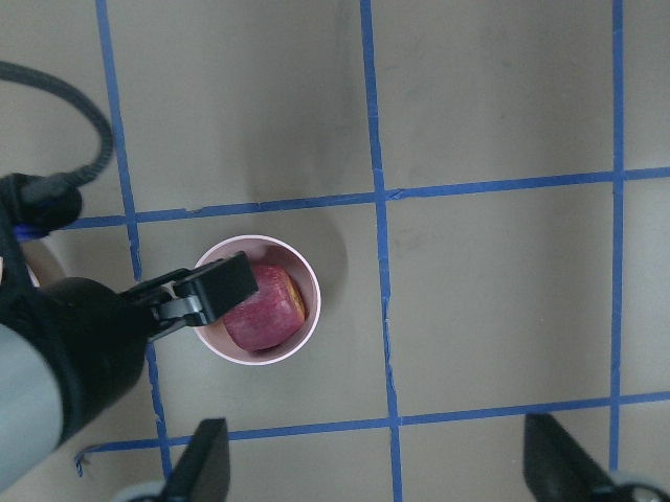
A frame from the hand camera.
(1) How do I get my jaws over to the bowl at (264,250)? Need all three directions. No need to be exact.
Solution: The move is 83 millimeters left, 29 millimeters up and 301 millimeters forward.
